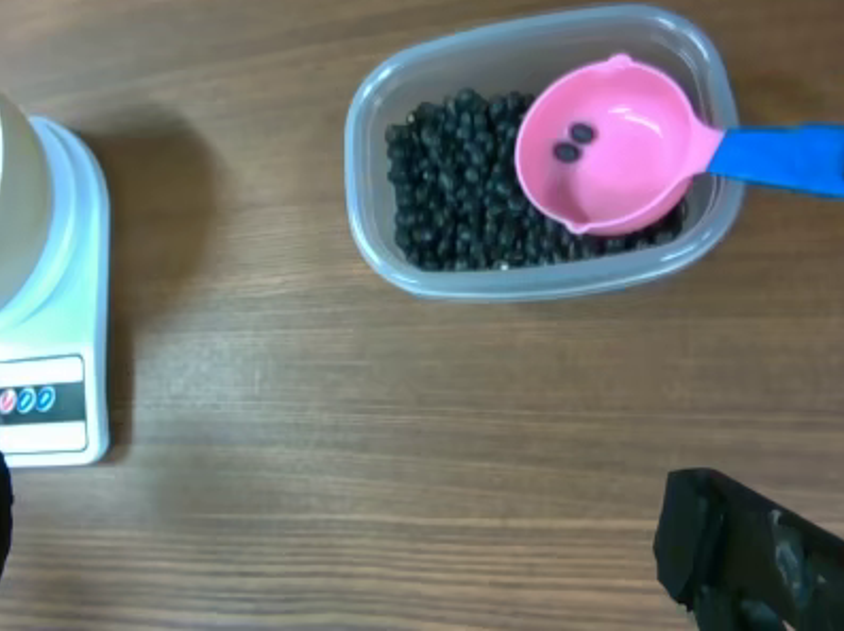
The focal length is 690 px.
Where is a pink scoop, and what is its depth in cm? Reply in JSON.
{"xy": [604, 194], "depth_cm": 31.3}
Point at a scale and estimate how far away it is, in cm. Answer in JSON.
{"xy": [1, 379], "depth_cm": 40.9}
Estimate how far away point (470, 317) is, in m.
0.354
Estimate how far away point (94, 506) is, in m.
0.396
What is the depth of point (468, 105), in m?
0.335
